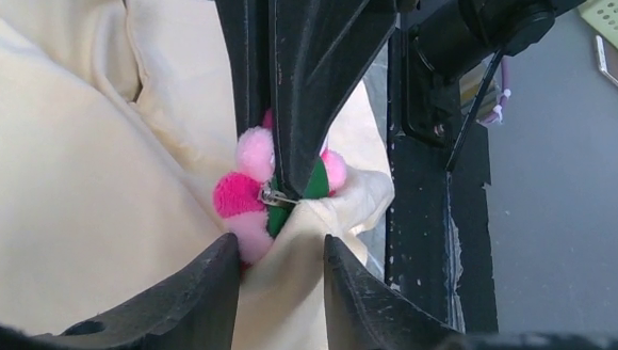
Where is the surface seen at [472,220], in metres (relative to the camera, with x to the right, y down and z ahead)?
(0.147, 0.041, 0.413)

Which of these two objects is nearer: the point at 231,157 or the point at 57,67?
the point at 57,67

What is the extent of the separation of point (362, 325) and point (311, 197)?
0.090 meters

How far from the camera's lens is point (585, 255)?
1.638ft

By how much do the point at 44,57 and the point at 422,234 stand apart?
0.961 ft

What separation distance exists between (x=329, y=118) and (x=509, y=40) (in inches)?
10.74

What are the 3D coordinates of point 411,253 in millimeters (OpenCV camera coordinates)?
(81, 62, 364)

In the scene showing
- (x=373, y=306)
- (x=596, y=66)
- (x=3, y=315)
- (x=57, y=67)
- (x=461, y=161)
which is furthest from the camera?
(x=596, y=66)

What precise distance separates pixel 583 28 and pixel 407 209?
54.4cm

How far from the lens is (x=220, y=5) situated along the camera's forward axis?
0.139 m

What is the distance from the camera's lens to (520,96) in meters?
0.539

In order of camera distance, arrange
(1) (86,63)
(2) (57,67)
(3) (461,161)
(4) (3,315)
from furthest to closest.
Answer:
(3) (461,161) → (1) (86,63) → (2) (57,67) → (4) (3,315)

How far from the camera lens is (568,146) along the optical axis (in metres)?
0.562

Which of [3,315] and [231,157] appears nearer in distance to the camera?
[3,315]

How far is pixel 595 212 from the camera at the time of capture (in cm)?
54.1

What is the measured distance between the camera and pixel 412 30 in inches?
17.46

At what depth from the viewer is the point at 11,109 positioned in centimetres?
24.0

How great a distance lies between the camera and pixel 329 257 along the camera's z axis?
12.2 centimetres

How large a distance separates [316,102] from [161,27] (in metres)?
0.200

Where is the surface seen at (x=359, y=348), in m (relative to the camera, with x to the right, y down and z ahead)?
(0.008, 0.026, 0.068)

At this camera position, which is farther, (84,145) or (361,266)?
(84,145)

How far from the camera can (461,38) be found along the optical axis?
0.406 metres
